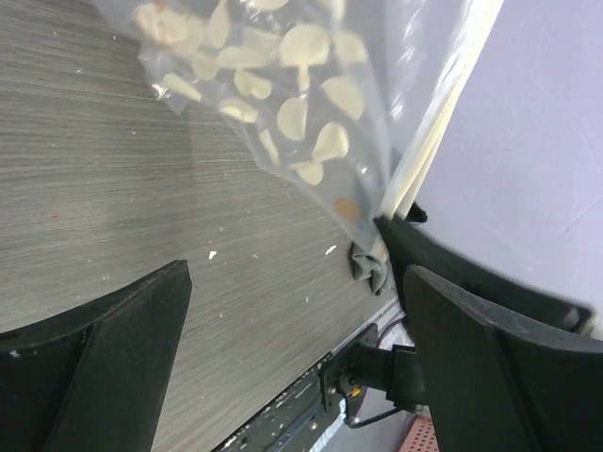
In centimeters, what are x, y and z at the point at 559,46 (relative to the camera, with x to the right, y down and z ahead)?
(44.9, -31.7, 63.8)

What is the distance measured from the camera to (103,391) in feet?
0.27

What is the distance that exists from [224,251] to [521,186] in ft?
1.98

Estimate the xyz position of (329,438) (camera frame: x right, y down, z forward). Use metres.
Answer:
(0.041, 0.318, 0.554)

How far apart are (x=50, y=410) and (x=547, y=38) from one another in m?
0.84

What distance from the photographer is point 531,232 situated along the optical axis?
27.67 inches

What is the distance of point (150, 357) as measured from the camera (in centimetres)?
10.9

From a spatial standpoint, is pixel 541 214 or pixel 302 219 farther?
pixel 541 214

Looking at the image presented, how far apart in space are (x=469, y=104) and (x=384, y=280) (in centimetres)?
39.0

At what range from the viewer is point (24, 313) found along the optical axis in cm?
22.9

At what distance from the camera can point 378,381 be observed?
560mm

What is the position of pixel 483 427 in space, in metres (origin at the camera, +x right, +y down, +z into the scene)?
(0.042, 0.046, 0.084)

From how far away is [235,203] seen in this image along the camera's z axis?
38.6cm

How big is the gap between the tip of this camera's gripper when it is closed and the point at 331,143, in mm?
100

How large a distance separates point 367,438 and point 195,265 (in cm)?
53.2

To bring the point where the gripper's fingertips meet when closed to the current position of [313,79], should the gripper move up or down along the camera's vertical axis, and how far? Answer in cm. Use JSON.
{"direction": "up", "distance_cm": 9.4}

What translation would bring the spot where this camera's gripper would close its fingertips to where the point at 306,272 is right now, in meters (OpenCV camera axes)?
(0.009, 0.044, 0.353)

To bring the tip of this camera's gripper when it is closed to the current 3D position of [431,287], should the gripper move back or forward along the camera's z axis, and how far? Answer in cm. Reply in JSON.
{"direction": "back", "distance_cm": 3.3}

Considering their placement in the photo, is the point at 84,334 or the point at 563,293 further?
the point at 563,293

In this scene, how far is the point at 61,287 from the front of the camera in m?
0.25

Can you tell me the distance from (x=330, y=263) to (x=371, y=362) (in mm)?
169

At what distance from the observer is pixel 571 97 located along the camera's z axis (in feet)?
2.10

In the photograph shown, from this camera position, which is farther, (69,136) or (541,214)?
(541,214)

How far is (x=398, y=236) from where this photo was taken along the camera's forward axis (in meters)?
0.24

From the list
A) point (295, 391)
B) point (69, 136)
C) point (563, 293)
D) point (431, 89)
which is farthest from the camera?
point (563, 293)

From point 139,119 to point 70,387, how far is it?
0.27 meters

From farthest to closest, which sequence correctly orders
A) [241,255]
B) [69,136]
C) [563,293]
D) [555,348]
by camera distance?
[563,293], [241,255], [69,136], [555,348]
